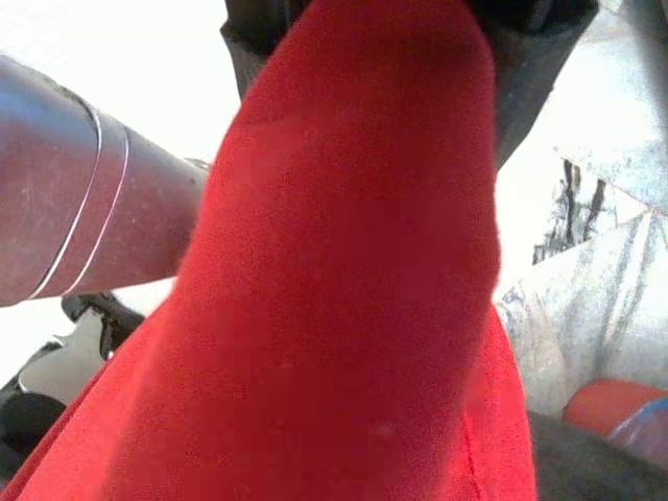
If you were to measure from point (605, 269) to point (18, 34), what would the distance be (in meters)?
1.048

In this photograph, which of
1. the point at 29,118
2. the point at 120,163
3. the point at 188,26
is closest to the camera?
the point at 29,118

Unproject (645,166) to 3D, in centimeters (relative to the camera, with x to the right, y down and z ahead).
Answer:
(57.3, -16.5, 75.7)

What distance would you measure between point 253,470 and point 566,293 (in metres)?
0.805

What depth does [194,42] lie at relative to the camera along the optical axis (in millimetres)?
634

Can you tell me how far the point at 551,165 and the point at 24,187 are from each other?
0.782m

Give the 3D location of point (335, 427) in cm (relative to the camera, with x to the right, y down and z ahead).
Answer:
(0.0, 2.8, 6.8)

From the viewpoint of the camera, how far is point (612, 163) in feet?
2.450

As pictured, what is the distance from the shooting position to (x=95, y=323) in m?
0.601

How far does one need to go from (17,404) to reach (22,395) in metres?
0.012

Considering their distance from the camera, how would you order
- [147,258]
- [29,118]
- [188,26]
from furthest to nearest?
[188,26] → [147,258] → [29,118]

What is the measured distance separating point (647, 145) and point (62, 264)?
930mm

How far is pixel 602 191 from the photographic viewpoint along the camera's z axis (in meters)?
0.747

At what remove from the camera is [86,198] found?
155mm

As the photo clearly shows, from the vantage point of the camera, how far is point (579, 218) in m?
0.743

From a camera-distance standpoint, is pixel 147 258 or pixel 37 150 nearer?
pixel 37 150

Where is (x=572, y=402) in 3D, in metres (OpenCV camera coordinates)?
(0.427, 0.267, 0.740)

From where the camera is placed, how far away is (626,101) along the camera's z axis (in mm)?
744

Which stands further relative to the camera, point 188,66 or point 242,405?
point 188,66

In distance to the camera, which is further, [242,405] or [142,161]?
[142,161]

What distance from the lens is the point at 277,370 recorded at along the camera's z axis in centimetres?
6.9

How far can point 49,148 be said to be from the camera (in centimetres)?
13.8
